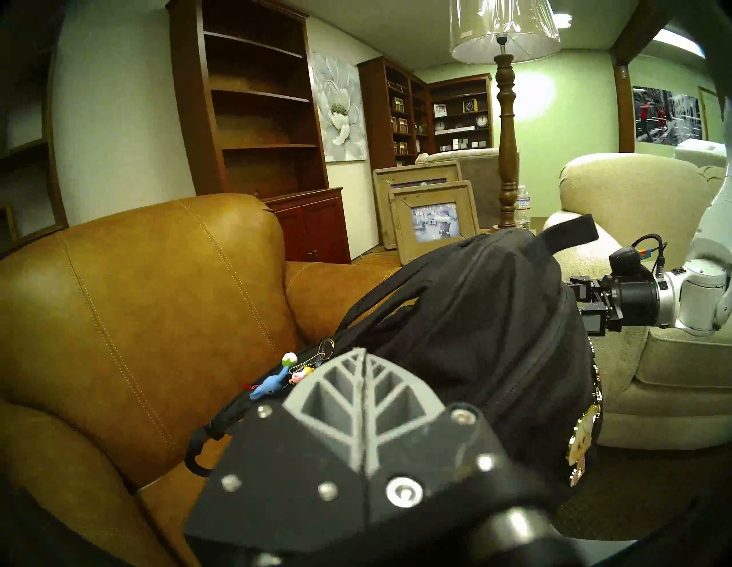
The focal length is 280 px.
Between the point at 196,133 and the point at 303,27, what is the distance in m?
1.184

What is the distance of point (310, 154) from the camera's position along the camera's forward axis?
2.079 metres

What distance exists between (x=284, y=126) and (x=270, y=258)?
1742 mm

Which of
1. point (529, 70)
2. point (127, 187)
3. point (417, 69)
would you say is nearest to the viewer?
point (127, 187)

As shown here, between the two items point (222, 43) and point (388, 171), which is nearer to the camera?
point (388, 171)

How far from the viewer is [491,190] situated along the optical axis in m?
1.869

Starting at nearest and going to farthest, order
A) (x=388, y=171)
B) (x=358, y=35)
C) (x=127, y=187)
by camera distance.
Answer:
(x=388, y=171) → (x=127, y=187) → (x=358, y=35)

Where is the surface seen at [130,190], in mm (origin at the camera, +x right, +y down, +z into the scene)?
(-1197, -469, 1241)

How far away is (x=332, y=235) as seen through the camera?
2051 mm

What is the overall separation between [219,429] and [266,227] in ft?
1.848

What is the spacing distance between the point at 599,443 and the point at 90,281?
135.3 centimetres

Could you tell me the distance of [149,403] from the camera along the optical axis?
1.405ft

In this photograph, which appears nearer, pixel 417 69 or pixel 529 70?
pixel 529 70

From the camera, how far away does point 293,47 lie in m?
1.786

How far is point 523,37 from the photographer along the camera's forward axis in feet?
2.327

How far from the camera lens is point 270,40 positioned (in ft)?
5.686

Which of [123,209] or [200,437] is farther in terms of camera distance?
[123,209]

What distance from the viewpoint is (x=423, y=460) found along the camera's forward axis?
0.197ft

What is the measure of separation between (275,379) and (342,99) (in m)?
2.936

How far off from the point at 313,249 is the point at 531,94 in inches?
159.51

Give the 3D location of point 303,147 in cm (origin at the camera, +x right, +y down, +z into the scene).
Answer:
(-42.9, -96.0, 191.8)

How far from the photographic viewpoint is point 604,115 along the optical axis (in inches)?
123.03

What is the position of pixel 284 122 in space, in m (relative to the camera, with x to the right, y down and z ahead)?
(-0.609, -1.222, 2.025)
